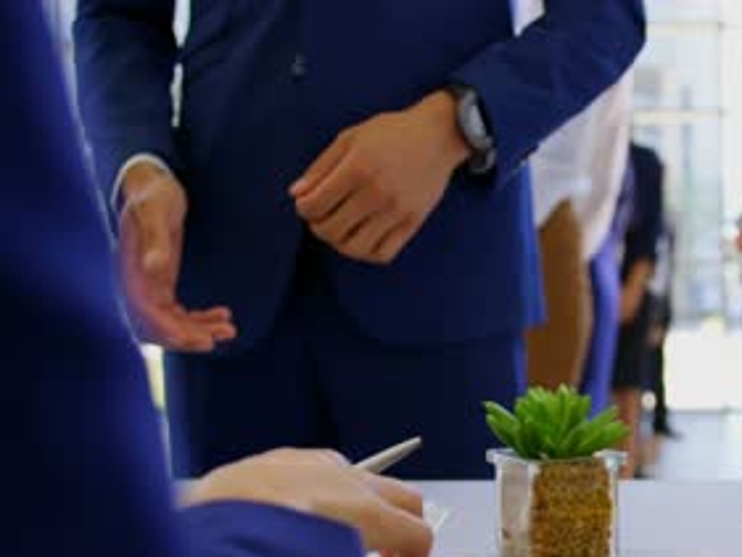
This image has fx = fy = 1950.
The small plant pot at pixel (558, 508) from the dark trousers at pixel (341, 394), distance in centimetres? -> 48 centimeters
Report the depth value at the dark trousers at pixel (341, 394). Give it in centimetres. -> 182 centimeters
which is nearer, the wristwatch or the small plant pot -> the small plant pot
